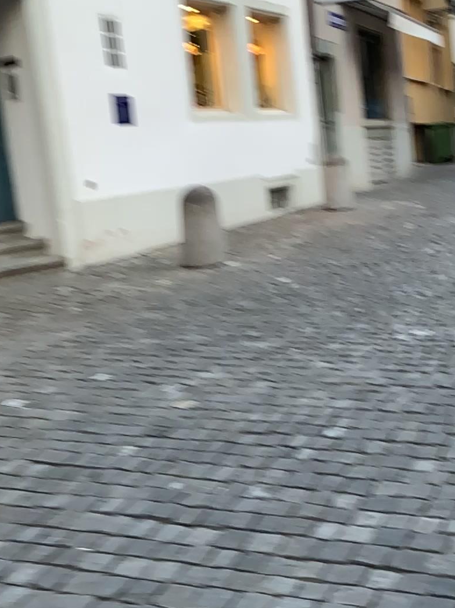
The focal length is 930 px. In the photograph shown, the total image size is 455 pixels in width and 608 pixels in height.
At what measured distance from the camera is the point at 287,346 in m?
4.97

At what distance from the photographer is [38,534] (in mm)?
3039

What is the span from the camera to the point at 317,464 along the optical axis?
11.1 feet

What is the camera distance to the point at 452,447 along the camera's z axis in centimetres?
340

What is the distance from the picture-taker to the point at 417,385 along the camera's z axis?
4.10 meters

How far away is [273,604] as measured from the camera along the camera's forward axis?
2.47 meters

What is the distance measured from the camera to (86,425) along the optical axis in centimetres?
404

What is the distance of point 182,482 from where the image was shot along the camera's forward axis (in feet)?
11.0

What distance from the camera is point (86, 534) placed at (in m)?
3.00
